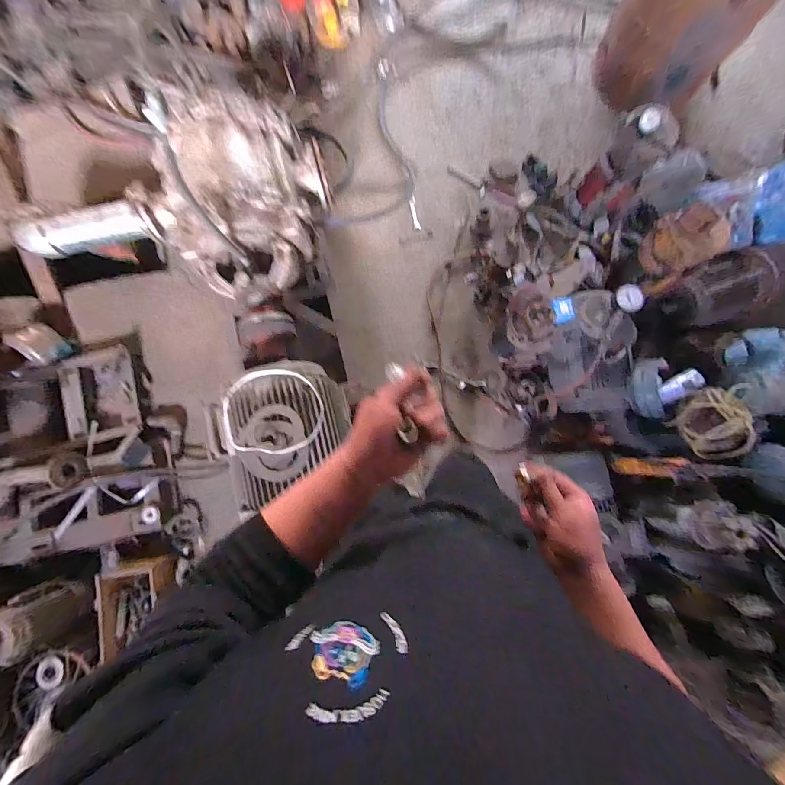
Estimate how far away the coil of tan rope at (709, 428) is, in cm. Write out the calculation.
Endpoints: (670, 422), (754, 422)
Physical size ≈ 31.1 cm
Size in pixels = 754 - 670 = 84 px
Focal length ≈ 330 px
Depth = focal length * physical size / size in pixels = 330 * 31.1 / 84 = 122.2 cm
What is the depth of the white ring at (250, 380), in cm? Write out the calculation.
Endpoints: (220, 411), (324, 411)
Physical size ≈ 30.2 cm
Size in pixels = 324 - 220 = 104 px
Depth = focal length * physical size / size in pixels = 330 * 30.2 / 104 = 95.8 cm
